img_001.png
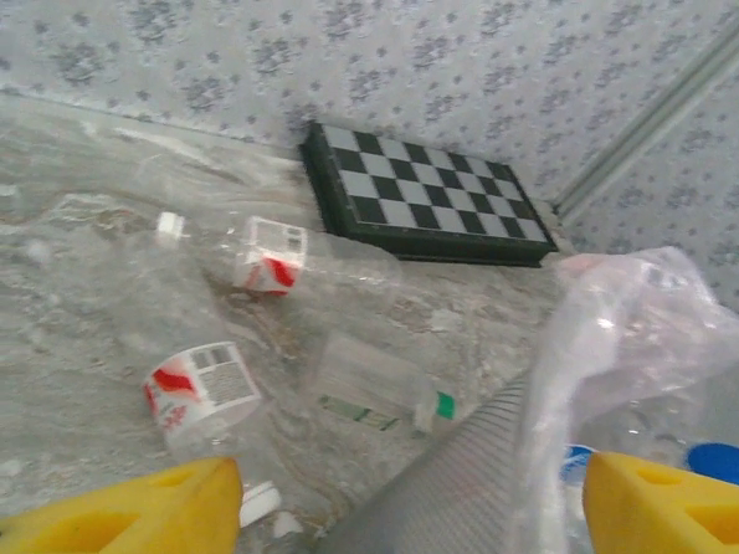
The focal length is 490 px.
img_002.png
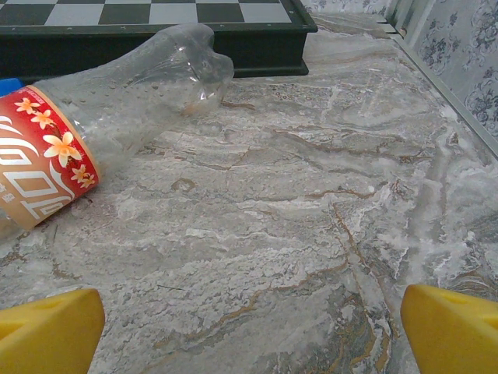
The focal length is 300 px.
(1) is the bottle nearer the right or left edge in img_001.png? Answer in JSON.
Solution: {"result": "left"}
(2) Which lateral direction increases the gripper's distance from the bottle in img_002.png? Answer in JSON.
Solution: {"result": "right"}
